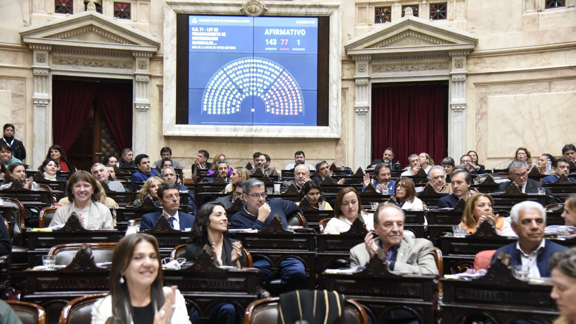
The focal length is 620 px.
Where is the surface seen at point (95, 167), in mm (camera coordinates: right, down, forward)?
(-2388, 69, 7660)

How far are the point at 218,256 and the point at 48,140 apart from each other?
8762mm

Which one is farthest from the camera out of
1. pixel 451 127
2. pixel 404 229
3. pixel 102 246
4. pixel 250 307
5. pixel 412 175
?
pixel 451 127

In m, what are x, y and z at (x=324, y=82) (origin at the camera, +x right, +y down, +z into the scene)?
(0.73, -1.59, 12.34)

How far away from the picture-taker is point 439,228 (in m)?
5.60

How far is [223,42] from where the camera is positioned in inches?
485

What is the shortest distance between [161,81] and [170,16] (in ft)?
4.25

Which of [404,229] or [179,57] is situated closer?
[404,229]

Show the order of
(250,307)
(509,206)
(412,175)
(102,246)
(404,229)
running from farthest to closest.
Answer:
(412,175) > (509,206) > (404,229) > (102,246) > (250,307)

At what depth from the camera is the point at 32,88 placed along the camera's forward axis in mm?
11781

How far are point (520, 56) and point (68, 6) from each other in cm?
869

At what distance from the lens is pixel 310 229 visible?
4973mm

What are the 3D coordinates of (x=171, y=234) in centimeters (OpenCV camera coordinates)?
(-93, 58, 494)

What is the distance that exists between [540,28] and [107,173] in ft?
26.5

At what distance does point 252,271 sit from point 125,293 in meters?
0.87

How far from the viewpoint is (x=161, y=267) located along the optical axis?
2.92 meters

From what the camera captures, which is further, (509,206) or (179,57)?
(179,57)

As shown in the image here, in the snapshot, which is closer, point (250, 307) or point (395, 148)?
point (250, 307)

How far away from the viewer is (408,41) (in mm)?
12023

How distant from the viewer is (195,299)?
3.61 m

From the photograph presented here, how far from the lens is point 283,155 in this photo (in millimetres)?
12461

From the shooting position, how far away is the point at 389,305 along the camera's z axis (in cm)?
331

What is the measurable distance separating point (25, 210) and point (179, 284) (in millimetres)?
3749
